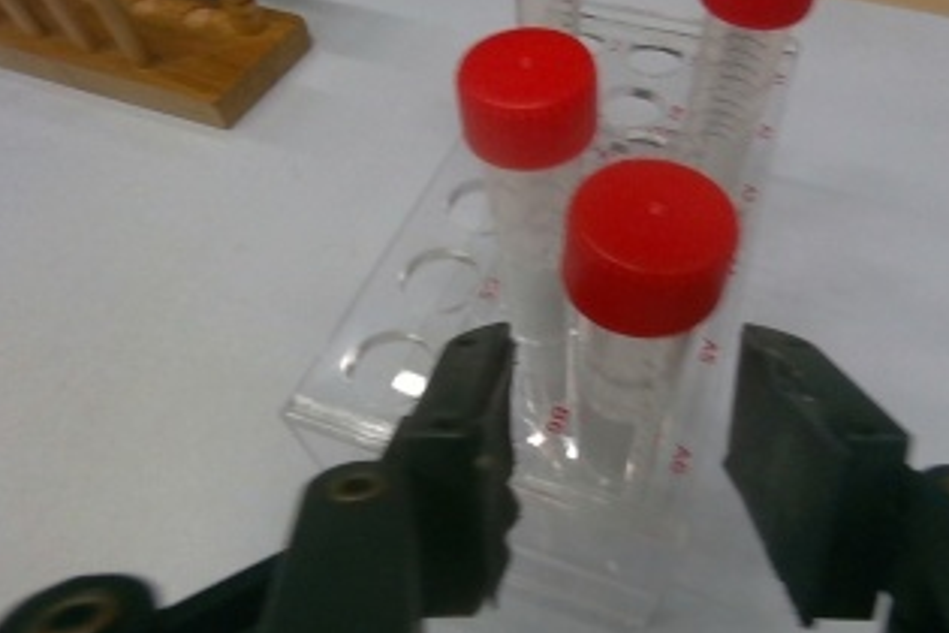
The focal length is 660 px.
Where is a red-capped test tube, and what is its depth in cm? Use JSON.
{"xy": [652, 242], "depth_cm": 6.6}
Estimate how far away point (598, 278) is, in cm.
6.7
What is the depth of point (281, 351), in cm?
21.9
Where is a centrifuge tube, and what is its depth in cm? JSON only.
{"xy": [718, 146], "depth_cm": 14.3}
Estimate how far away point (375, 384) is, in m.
0.132
